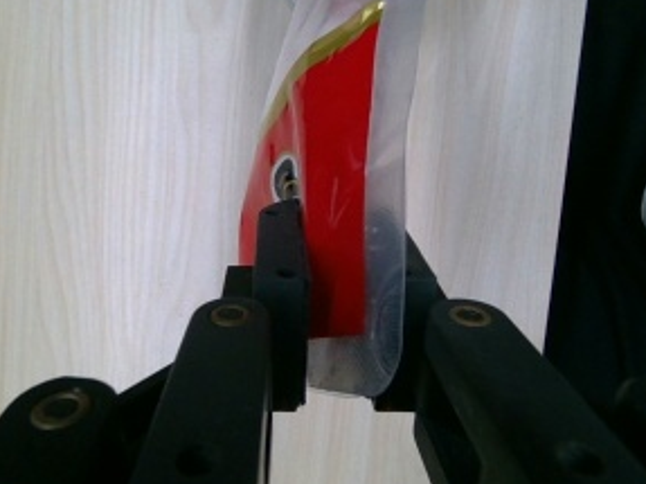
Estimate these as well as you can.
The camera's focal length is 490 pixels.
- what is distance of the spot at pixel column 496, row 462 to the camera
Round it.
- roughly 6cm
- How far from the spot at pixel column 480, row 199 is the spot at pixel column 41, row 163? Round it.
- roughly 32cm
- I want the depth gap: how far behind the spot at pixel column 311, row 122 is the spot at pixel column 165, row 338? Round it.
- roughly 27cm
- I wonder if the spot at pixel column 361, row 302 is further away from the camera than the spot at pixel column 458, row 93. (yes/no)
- no
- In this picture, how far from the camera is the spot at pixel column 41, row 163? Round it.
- roughly 36cm
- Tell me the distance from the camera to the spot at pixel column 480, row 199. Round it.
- roughly 33cm
